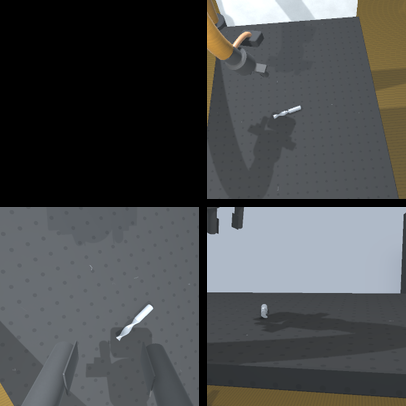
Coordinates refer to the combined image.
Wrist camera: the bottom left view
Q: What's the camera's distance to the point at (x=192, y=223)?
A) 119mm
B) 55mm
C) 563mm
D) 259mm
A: D
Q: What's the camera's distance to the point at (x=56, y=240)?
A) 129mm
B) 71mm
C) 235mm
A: C
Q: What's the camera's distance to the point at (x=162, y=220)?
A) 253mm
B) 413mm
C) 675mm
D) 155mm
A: A
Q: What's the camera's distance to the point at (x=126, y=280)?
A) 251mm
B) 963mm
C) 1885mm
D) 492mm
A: A
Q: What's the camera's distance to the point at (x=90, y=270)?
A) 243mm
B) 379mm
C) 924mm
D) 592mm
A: A
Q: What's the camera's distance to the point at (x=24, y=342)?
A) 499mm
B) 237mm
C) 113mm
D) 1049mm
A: B
